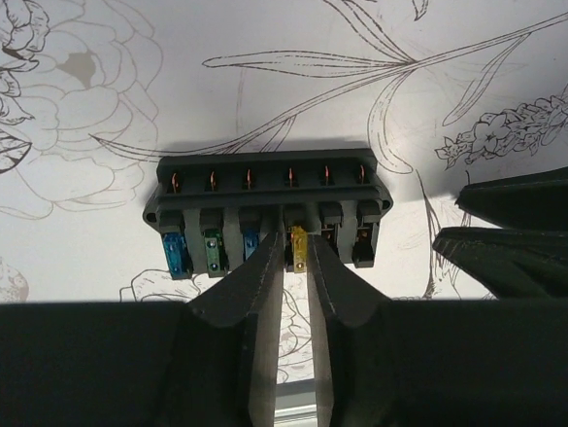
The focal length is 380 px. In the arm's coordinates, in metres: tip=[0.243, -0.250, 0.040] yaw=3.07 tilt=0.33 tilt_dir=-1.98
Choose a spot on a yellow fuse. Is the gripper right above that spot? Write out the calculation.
Yellow fuse: pixel (299, 234)
Going straight down, the gripper lands at: (282, 235)
Gap right in the image ≈ 0.007 m
Gap up in the image ≈ 0.001 m
Image right, in the arm's axes = (cos(yaw), sin(yaw)) = (cos(3.07), sin(3.07)) = (-0.997, 0.072)
Image up, in the arm's axes = (-sin(yaw), cos(yaw)) = (-0.072, -0.997)
Move = gap right × image right + gap up × image up = 0.007 × (-0.997, 0.072) + 0.001 × (-0.072, -0.997) = (-0.007, 0.000) m
Target = tip + move = (0.243, -0.250) + (-0.007, 0.000) = (0.236, -0.250) m
Distance to move = √((-0.007)² + 0.000²) = 0.007 m
Lined up (within 0.02 m)? 0.007 < 0.02, so yes
